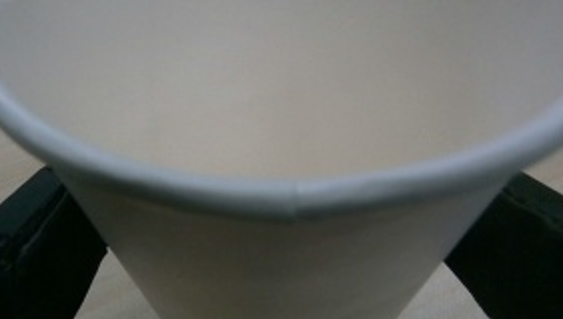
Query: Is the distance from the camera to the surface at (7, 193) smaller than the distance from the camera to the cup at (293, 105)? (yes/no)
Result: no
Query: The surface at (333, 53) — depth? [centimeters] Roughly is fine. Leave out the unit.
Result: 11
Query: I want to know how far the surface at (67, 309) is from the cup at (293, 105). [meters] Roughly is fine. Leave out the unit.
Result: 0.07
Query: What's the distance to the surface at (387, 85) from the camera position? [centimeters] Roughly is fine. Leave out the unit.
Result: 11
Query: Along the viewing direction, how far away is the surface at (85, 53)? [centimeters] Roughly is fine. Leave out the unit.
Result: 8
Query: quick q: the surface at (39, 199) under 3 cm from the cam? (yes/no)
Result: no
